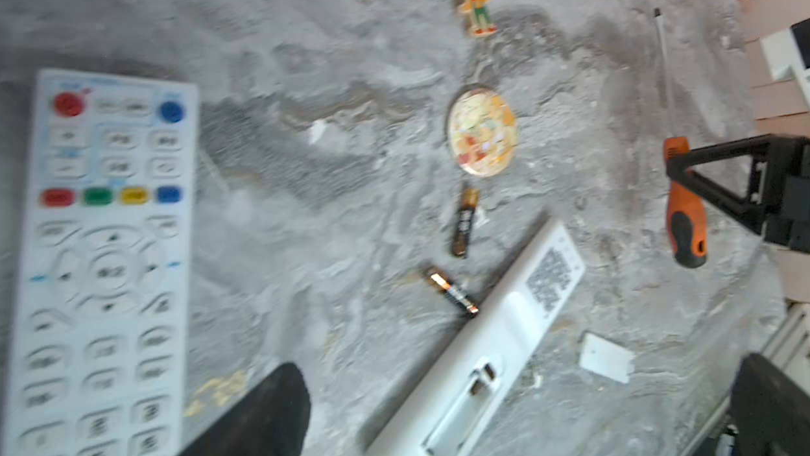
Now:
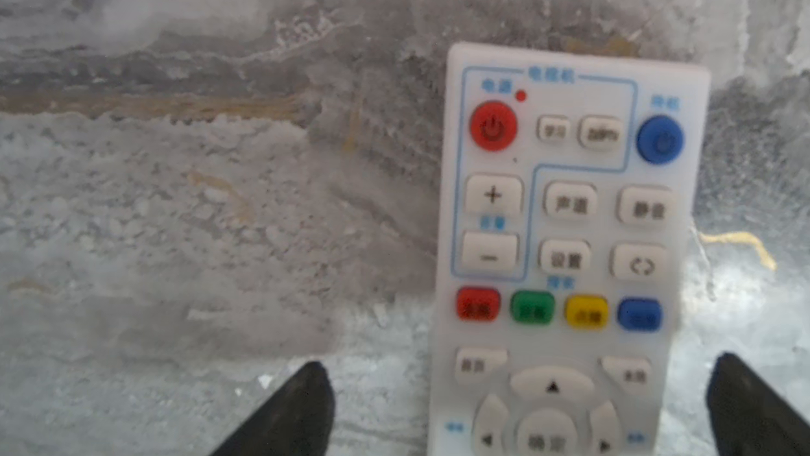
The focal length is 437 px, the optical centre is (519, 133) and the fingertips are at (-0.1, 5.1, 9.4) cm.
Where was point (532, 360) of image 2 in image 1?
[98, 223]
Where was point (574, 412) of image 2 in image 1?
[130, 250]
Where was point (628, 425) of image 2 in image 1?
[168, 256]
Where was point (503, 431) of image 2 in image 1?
[78, 269]
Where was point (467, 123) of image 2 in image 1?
[50, 102]
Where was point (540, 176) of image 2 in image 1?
[100, 127]
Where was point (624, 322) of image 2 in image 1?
[159, 198]
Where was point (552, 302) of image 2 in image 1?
[111, 191]
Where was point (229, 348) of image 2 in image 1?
out of view
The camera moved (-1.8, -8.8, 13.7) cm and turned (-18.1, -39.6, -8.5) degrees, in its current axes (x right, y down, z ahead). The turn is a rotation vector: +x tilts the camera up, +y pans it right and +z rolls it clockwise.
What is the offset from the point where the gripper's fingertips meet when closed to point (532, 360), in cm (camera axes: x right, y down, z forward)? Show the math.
Same point in image 1: (98, 223)
Lens distortion: small
With the camera's turn undone = (98, 223) rotated by (18.1, 39.6, 8.5) degrees = (489, 47)
Disparity in y = 47 - 360 = -313 px
Pixels from centre = 47 - 133 = -86 px
Depth = (focal length * move down - pixels from centre * move ahead) / disparity = (437 * (-8.8) - (-86) * 13.7) / (-313) = (-3845.6 - (-1178.2)) / (-313) = -2667.4 / (-313) = 8.5 cm
Right of the camera: about 0.3 cm
Down from the camera: about 4.1 cm
From the fingertips = (right, down, depth) - fingertips = (0.3, 4.1, 8.5) - (-0.1, 5.1, 9.4) = (0.4, -1.0, -0.9) cm
Between the fingers? maybe
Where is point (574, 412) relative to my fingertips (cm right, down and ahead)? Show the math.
Same point in image 1: (130, 250)
Lens distortion: small
With the camera's turn undone = (130, 250) rotated by (18.1, 39.6, 8.5) degrees = (506, 70)
Disparity in y = 70 - 412 = -342 px
Pixels from centre = 70 - 133 = -63 px
Depth = (focal length * move down - pixels from centre * move ahead) / disparity = (437 * (-8.8) - (-63) * 13.7) / (-342) = (-3845.6 - (-863.1)) / (-342) = -2982.5 / (-342) = 8.7 cm
Right of the camera: about 1.1 cm
Down from the camera: about 5.2 cm
From the fingertips = (right, down, depth) - fingertips = (1.1, 5.2, 8.7) - (-0.1, 5.1, 9.4) = (1.2, 0.1, -0.7) cm
Between the fingers? yes
